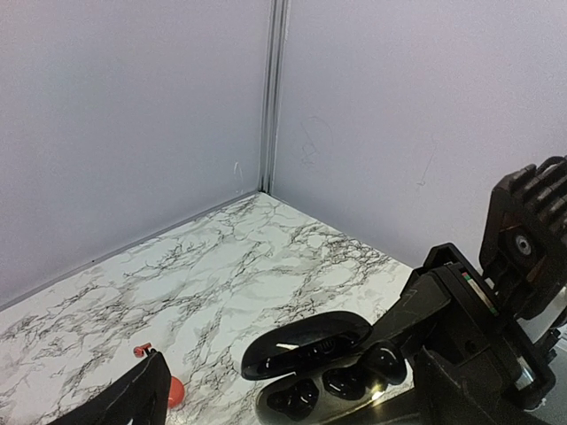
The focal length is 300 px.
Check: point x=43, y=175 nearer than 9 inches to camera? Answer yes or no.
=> No.
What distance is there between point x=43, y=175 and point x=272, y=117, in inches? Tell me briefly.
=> About 23.7 inches, straight-line.
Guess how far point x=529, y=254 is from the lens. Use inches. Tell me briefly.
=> It's 2.8 inches away.
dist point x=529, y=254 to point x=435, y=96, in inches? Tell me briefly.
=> approx 22.3 inches
